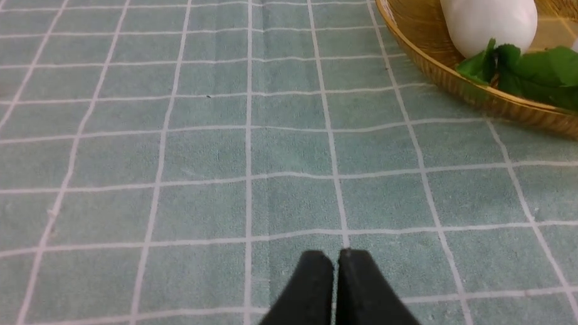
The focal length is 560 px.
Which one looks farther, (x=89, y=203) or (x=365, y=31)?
(x=365, y=31)

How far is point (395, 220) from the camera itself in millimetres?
280

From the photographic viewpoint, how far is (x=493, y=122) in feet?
1.087

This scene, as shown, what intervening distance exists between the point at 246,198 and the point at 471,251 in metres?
0.115

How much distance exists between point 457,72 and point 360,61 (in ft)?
0.285

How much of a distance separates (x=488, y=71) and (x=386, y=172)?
0.095 m

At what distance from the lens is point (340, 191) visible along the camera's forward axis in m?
0.295

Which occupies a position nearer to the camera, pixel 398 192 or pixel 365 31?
pixel 398 192

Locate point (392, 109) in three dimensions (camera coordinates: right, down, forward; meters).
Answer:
(0.064, -0.032, 0.344)

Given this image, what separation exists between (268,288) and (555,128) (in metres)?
0.180

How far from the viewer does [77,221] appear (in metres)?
0.283

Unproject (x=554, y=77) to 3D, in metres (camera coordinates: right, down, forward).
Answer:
(0.145, -0.046, 0.301)

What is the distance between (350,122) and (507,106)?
8.9 centimetres

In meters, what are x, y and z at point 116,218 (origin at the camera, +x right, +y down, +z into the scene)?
(-0.084, 0.028, 0.284)

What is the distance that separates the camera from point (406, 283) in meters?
0.254

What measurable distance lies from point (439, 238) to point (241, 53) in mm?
194

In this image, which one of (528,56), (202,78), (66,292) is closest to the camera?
(66,292)

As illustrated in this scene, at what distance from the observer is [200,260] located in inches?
10.45

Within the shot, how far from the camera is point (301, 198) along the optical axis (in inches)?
11.49

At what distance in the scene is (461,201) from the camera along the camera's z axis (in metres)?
0.289

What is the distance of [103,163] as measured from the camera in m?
0.313

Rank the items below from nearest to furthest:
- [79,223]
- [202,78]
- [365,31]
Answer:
[79,223] → [202,78] → [365,31]
